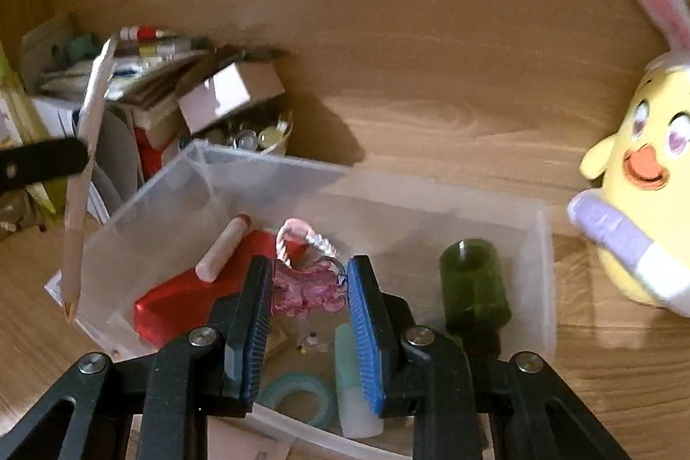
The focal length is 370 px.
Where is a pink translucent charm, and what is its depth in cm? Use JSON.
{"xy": [320, 285], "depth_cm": 13.0}
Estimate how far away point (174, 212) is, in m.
0.267
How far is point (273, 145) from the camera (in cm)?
31.1
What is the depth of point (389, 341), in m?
0.077
